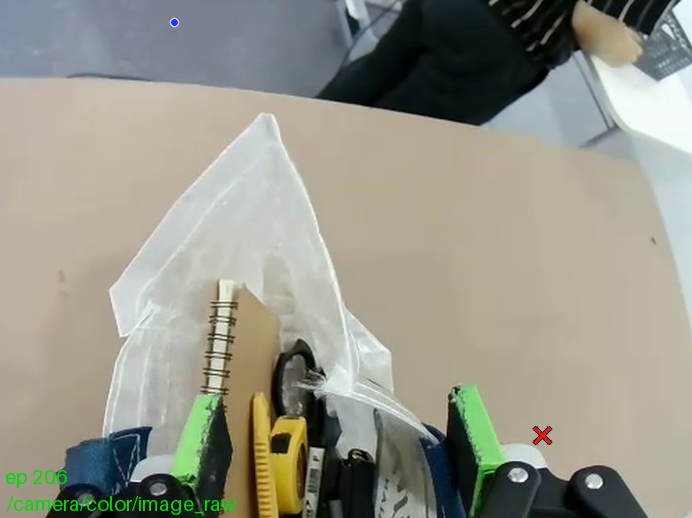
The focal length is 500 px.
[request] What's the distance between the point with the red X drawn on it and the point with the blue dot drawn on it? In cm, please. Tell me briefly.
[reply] That's roughly 166.9 centimetres.
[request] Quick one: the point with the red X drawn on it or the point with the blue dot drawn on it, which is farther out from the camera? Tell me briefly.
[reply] I think the point with the blue dot drawn on it.
